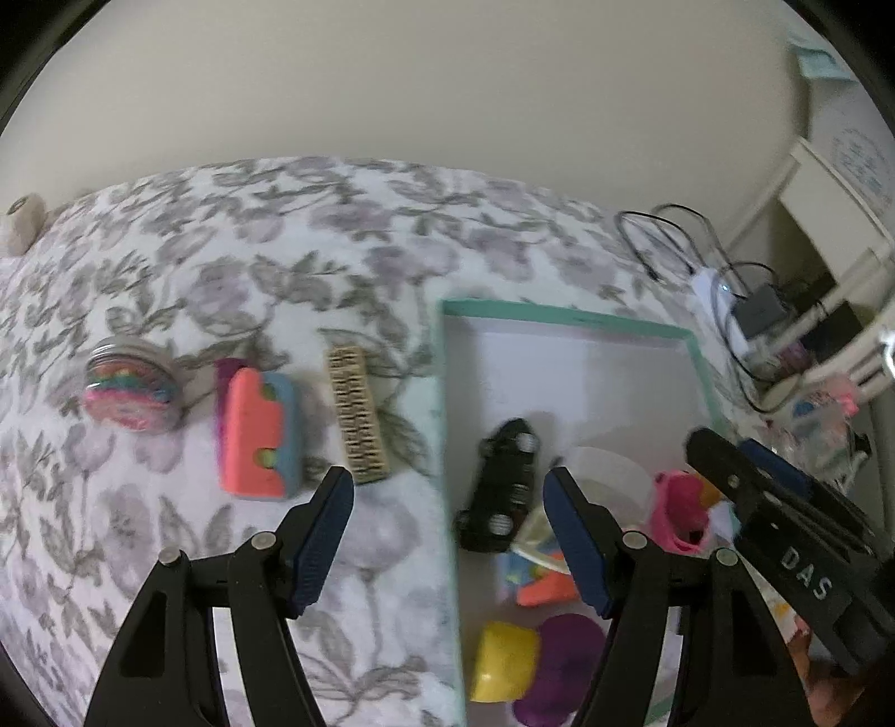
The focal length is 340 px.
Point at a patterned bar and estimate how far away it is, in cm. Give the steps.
Pixel: (358, 414)
Edges: (336, 417), (376, 408)
Size in the image = sqrt((376 - 336)^2 + (417 - 408)^2) = 41 px
Physical size ≈ 2.2 cm
Depth = focal length * physical size / size in the image = 340 * 2.2 / 41 = 18.2 cm
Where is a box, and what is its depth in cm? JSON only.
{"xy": [560, 316], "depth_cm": 23.1}
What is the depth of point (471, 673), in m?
0.130
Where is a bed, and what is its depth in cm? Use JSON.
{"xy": [280, 252], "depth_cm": 24.0}
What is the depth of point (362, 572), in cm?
16.0
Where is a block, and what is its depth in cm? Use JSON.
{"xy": [260, 434], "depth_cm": 15.9}
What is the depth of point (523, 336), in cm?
24.1
